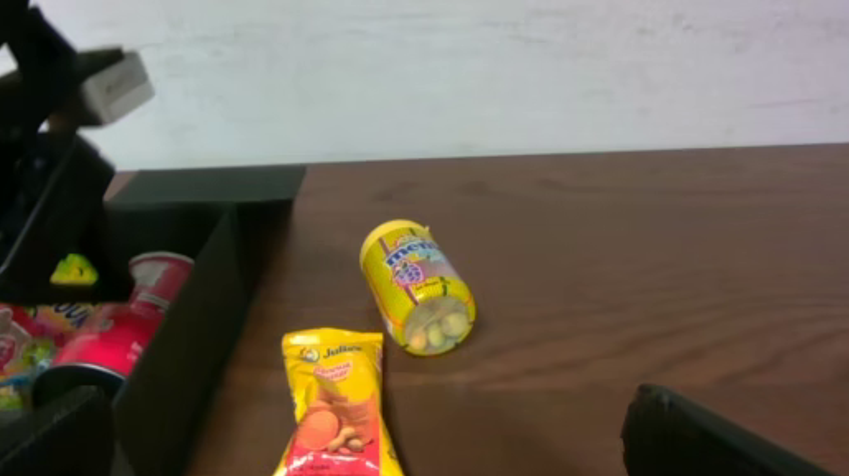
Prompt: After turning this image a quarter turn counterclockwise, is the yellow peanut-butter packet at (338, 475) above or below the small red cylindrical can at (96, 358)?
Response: above

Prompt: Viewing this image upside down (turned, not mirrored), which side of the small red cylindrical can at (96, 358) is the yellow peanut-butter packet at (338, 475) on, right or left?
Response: left

